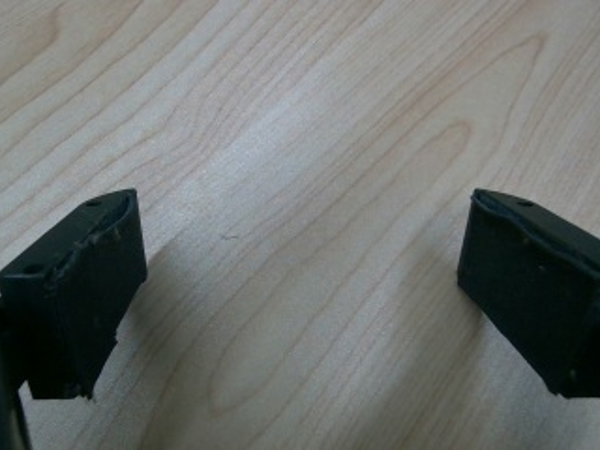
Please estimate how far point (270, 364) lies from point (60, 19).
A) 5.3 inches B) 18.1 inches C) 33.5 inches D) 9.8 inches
A
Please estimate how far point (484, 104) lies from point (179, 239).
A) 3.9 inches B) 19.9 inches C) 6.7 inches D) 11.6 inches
A
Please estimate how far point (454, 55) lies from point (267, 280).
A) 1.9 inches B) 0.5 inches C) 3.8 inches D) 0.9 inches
C
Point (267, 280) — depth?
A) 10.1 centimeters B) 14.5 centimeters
A
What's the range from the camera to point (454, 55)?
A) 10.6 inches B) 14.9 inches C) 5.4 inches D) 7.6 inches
C
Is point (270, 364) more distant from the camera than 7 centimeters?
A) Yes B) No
A
